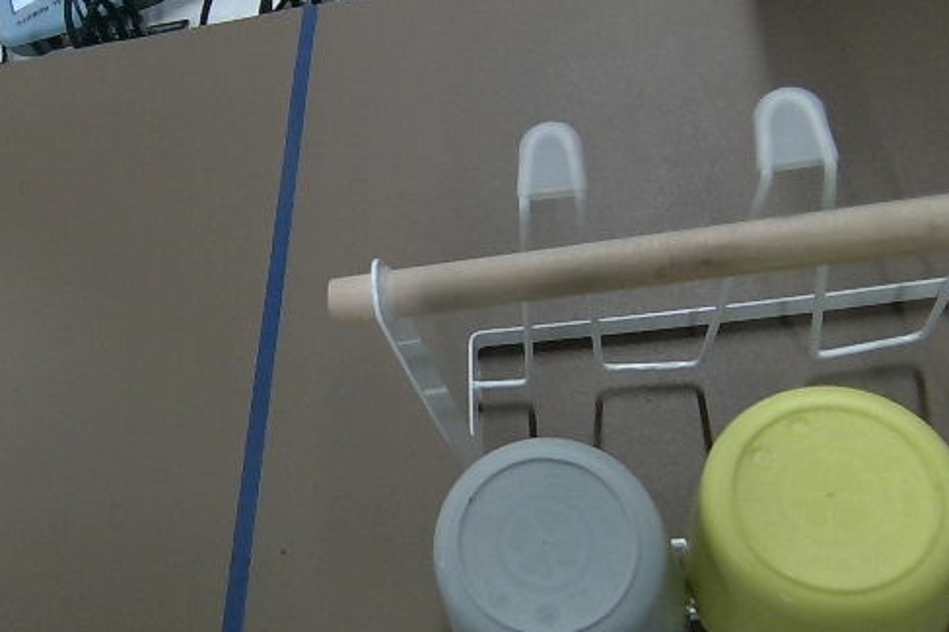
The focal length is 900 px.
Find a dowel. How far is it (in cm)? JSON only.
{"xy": [924, 224], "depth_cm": 21.3}
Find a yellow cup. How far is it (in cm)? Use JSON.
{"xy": [829, 535], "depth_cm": 20.1}
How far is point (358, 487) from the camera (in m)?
0.41
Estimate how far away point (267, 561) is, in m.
0.41
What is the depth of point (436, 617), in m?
0.38
